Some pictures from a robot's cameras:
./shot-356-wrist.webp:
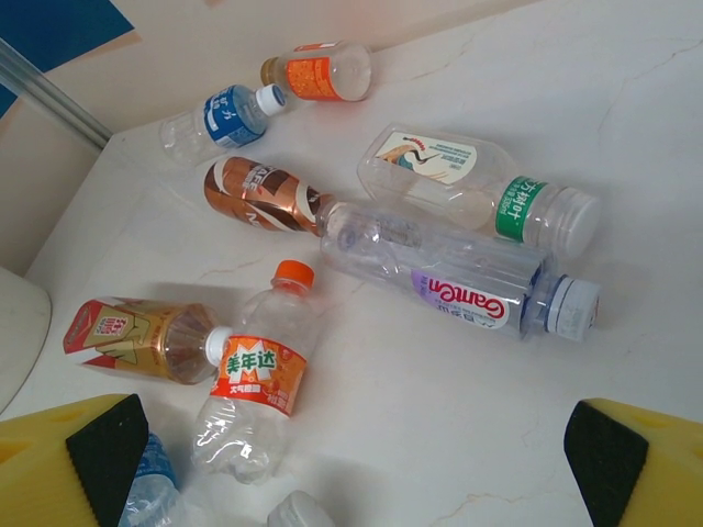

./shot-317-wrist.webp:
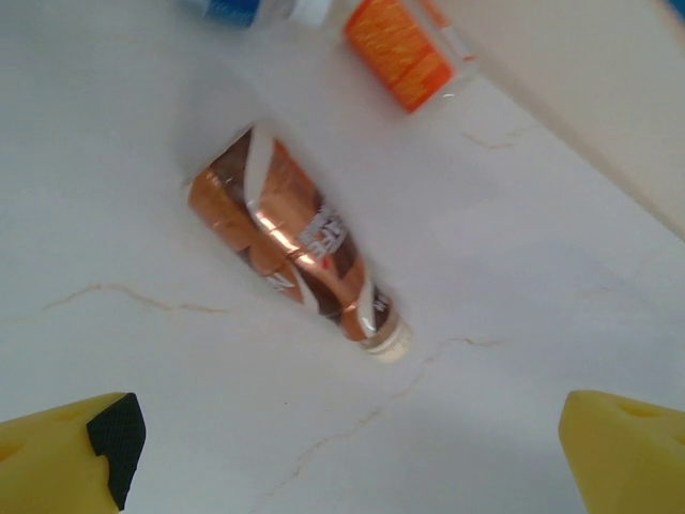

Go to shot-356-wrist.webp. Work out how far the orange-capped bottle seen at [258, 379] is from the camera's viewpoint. 276 millimeters
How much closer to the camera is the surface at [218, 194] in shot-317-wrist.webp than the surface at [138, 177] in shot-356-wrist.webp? 433 millimeters
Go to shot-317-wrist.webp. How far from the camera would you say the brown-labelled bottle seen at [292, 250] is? 216 millimeters
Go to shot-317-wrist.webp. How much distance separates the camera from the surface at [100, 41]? 236 millimeters
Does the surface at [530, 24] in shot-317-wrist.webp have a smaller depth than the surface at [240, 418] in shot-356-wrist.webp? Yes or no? no
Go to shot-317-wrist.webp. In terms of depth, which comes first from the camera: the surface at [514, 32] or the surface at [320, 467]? the surface at [320, 467]
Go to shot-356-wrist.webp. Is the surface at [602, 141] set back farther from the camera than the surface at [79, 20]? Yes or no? no
